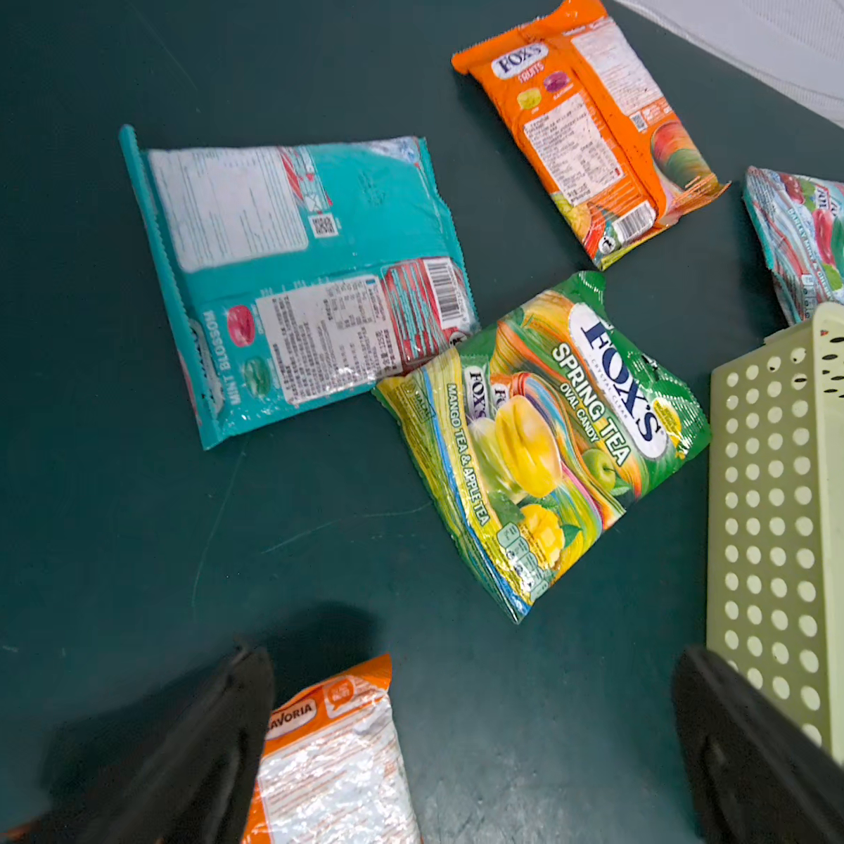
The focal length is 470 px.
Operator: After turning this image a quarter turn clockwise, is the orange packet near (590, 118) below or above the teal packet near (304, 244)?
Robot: below
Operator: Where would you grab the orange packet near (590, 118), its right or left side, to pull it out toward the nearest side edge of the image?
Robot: right
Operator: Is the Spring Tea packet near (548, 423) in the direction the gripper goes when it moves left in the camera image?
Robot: no
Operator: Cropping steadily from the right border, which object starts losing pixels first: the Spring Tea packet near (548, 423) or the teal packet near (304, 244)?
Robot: the Spring Tea packet
